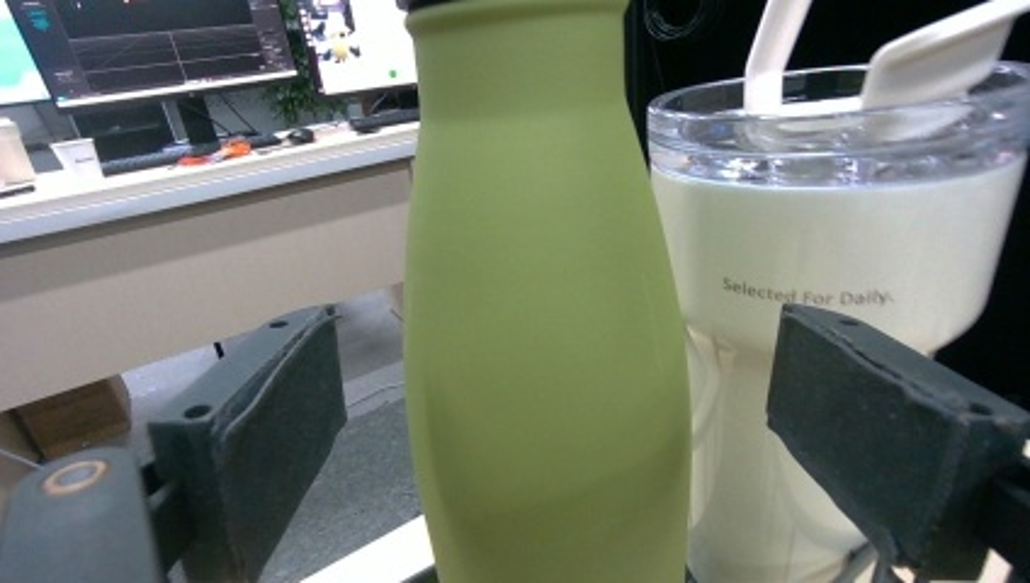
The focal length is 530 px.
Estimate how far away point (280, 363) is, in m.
0.079
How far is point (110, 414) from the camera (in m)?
1.571
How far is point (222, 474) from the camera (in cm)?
6.4
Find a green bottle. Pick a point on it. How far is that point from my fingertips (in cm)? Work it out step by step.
Where the fingertips would meet: pixel (559, 326), depth ≈ 11.4 cm
Green bottle: pixel (545, 358), depth ≈ 9.3 cm
Ahead = object depth - fingertip depth = 9.3 - 11.4 = -2.1 cm
Right of the fingertips ≈ -0.4 cm
Down from the fingertips ≈ 0.4 cm
Total distance = √(ahead² + right² + down²) = √((-2.1)² + (-0.4)² + 0.4²) = 2.2 cm
